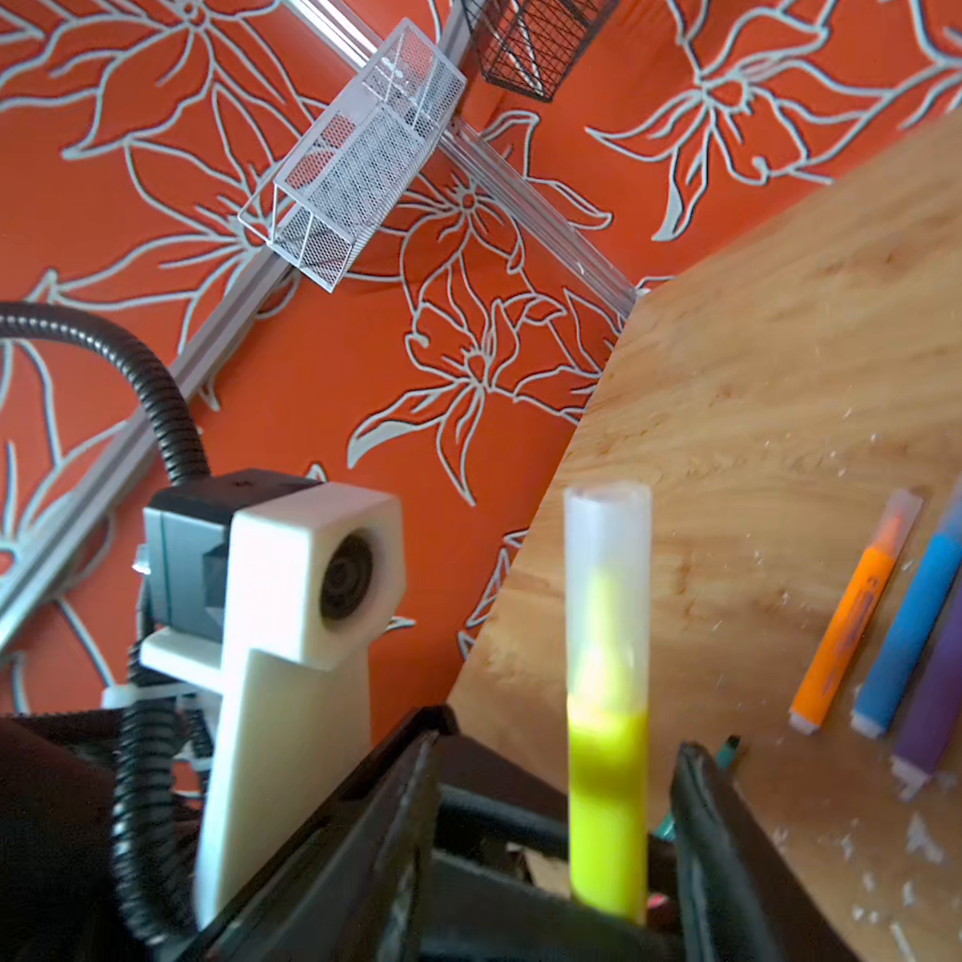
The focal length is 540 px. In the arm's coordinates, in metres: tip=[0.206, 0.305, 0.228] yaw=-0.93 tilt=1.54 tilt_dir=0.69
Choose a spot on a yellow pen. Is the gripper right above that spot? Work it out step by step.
Yellow pen: at (608, 800)
Spot straight below the gripper: (595, 795)
Error right in the image ≈ 0.002 m
Error up in the image ≈ -0.001 m
Image right, in the arm's axes = (cos(yaw), sin(yaw)) = (cos(-0.93), sin(-0.93)) = (0.598, -0.802)
Image up, in the arm's axes = (-sin(yaw), cos(yaw)) = (0.802, 0.598)
Move = error right × image right + error up × image up = 0.002 × (0.598, -0.802) + (-0.001) × (0.802, 0.598) = (0.000, -0.002) m
Target = tip + move = (0.206, 0.305) + (0.000, -0.002) = (0.206, 0.303) m
Distance to move = √(0.000² + (-0.002)²) = 0.002 m
Lined up (within 0.02 m)? 0.002 < 0.02, so yes
